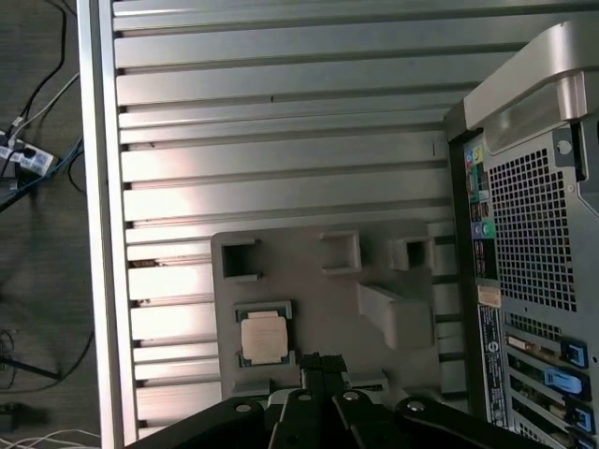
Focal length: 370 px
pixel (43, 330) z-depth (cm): 116.0
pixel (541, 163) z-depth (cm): 25.5
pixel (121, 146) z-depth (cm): 37.6
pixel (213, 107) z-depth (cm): 37.8
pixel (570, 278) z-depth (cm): 23.9
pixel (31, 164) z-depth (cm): 114.9
